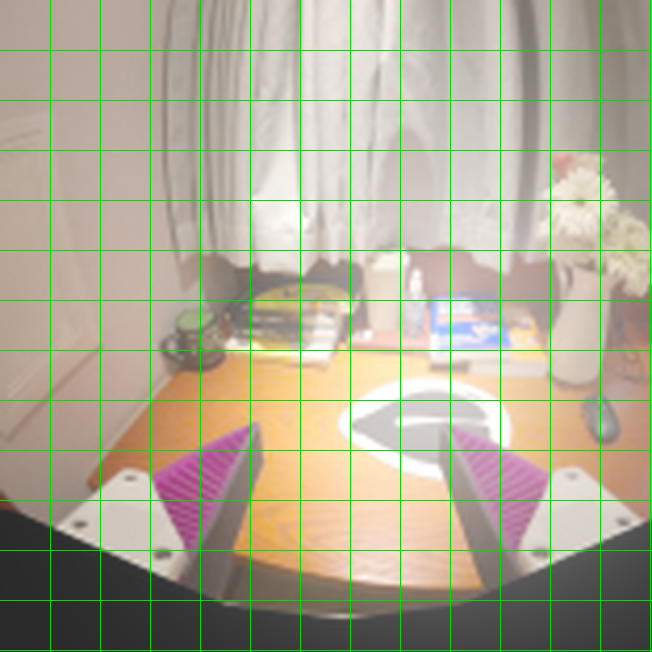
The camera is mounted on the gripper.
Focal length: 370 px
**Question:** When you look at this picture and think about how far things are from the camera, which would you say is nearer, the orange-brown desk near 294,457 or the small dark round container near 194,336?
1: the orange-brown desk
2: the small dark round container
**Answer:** 1

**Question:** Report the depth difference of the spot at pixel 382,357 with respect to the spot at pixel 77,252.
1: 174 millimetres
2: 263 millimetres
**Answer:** 2

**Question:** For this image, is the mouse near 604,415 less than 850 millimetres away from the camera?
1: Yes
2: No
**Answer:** 1

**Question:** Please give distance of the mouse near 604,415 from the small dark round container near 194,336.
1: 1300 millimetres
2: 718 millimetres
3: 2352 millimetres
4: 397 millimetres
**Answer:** 2

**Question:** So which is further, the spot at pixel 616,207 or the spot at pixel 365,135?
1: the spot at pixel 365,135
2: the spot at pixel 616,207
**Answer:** 1

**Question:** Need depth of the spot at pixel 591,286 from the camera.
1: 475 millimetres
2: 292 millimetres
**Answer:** 1

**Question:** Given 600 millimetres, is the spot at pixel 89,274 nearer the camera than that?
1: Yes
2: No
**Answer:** 1

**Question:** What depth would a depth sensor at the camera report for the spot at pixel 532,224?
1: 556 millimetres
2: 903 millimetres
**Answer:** 1

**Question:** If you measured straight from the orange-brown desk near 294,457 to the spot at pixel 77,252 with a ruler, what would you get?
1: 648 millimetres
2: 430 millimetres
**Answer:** 2

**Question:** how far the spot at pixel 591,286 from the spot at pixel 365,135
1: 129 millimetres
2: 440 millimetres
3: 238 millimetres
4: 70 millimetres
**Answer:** 2

